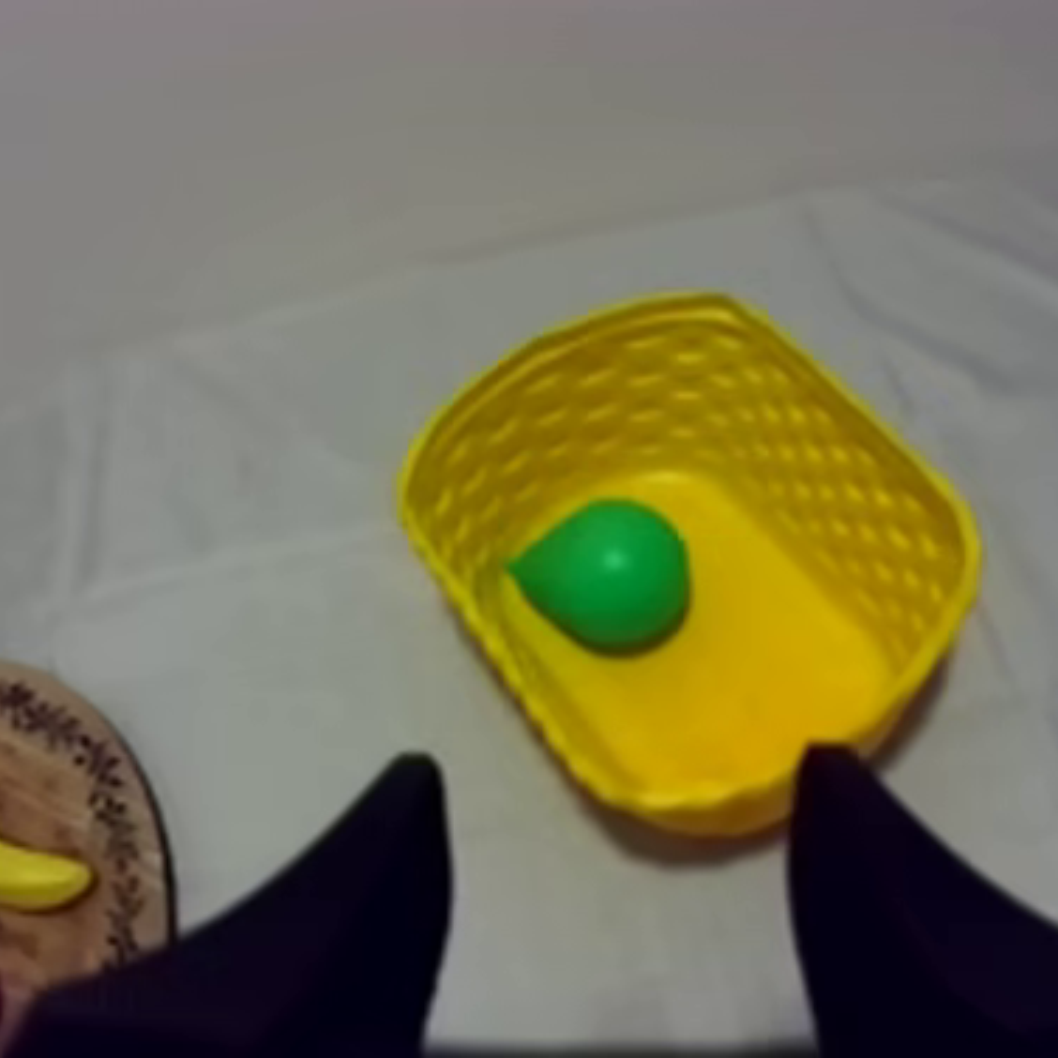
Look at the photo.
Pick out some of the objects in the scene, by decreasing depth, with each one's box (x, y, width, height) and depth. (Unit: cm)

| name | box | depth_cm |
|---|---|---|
| yellow plastic basket | [400, 293, 579, 543] | 49.1 |
| green toy fruit | [509, 498, 180, 155] | 46.5 |

